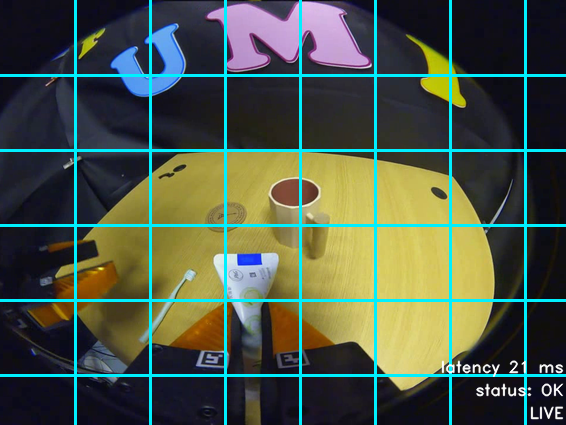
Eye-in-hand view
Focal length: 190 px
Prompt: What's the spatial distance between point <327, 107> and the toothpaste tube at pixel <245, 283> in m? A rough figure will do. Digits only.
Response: 0.50

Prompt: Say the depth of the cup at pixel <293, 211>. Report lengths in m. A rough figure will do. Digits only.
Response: 0.25

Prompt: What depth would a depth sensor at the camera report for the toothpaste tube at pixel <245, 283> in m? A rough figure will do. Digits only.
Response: 0.13

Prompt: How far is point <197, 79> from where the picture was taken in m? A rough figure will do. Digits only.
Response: 0.37

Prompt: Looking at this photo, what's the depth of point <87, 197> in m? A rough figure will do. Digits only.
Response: 0.55

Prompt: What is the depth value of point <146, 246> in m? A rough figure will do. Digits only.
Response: 0.33

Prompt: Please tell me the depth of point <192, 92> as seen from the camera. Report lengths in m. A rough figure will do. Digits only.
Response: 0.41

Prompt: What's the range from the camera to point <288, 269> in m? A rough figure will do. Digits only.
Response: 0.28

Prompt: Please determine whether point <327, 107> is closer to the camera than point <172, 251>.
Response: no

